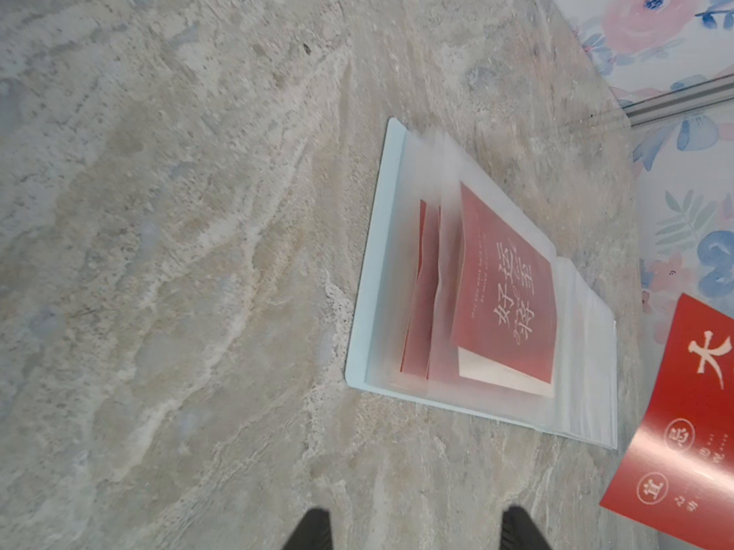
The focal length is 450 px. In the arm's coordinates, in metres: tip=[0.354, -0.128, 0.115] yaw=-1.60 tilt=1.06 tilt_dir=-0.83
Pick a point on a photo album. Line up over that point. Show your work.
Photo album: pixel (372, 276)
Spot straight below the gripper: (187, 458)
Error right in the picture: about 0.088 m
Error up in the picture: about 0.072 m
Picture right, in the arm's axes = (cos(yaw), sin(yaw)) = (cos(-1.60), sin(-1.60)) = (-0.029, -1.000)
Picture up, in the arm's axes = (-sin(yaw), cos(yaw)) = (1.000, -0.029)
Move = error right * picture right + error up * picture up = 0.088 * (-0.029, -1.000) + 0.072 * (1.000, -0.029) = (0.069, -0.090) m
Target = tip + move = (0.354, -0.128) + (0.069, -0.090) = (0.423, -0.218) m
Length of the move = sqrt(0.069^2 + (-0.090)^2) = 0.113 m
Already lined up (within 0.02 m)? 0.113 >= 0.02, so no
